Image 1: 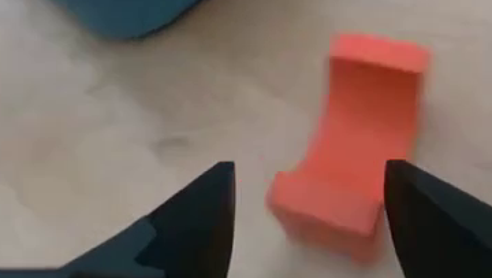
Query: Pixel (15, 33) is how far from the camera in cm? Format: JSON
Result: {"estimate_cm": 22.7}
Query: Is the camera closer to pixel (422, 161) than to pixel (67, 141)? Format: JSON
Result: {"estimate": true}
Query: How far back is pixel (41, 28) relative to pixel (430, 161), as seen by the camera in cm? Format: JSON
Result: {"estimate_cm": 8.6}
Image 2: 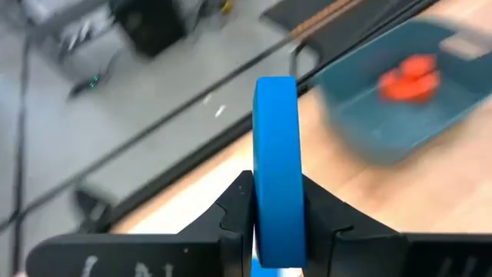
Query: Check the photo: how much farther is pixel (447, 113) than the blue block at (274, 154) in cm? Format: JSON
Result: {"estimate_cm": 25.6}
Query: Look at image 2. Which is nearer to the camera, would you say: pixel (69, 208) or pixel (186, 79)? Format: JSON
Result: {"estimate": "pixel (69, 208)"}
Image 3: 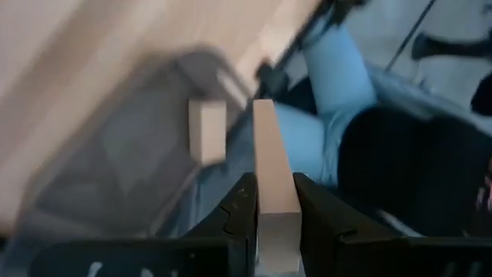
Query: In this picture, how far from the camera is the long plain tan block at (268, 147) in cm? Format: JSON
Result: {"estimate_cm": 11.8}
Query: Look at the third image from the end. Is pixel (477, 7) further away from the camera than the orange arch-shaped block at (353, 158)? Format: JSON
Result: {"estimate": true}
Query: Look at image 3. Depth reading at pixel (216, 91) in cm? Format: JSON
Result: {"estimate_cm": 28.4}
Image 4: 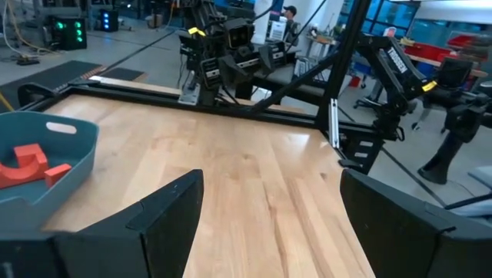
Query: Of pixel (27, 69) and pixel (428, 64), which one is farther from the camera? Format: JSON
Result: {"estimate": "pixel (428, 64)"}
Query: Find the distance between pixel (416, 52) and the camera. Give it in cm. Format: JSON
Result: {"estimate_cm": 367.3}
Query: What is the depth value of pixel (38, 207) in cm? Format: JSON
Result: {"estimate_cm": 28.7}
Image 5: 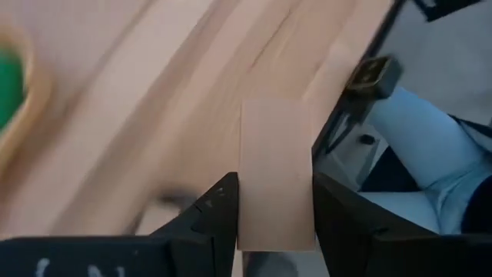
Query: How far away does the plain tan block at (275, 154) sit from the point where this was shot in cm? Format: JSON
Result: {"estimate_cm": 9.9}
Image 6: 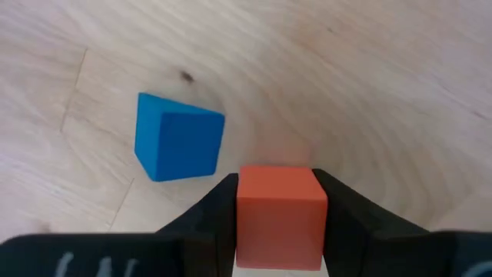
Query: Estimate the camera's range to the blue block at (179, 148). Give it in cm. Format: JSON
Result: {"estimate_cm": 9.3}
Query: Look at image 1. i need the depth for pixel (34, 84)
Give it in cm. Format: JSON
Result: {"estimate_cm": 20.4}
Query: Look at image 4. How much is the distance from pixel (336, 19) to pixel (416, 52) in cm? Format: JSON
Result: {"estimate_cm": 179.0}
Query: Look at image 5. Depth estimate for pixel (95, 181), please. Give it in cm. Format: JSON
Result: {"estimate_cm": 22.4}
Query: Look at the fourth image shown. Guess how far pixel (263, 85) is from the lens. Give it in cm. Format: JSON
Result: {"estimate_cm": 103.8}
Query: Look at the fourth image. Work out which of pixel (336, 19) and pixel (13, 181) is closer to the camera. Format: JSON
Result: {"estimate": "pixel (13, 181)"}
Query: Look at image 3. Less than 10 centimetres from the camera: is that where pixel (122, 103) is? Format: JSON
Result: {"estimate": false}
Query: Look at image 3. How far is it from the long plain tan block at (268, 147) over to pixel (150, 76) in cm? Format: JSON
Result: {"estimate_cm": 16.4}
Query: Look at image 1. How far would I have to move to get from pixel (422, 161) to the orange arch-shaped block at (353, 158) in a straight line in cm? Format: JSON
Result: {"estimate_cm": 2.4}
